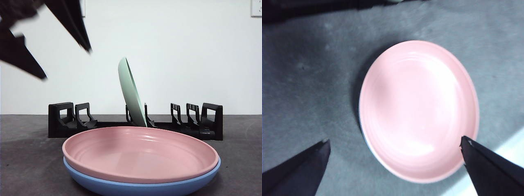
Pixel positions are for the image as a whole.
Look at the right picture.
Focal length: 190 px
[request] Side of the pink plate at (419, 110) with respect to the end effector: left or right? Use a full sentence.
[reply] The lateral correction needed for the pink plate at (419, 110) is to the right.
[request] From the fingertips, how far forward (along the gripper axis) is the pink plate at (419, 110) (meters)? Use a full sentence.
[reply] Moving straight along its axis, the tool tip reaches the level of the pink plate at (419, 110) after 0.160 meters.
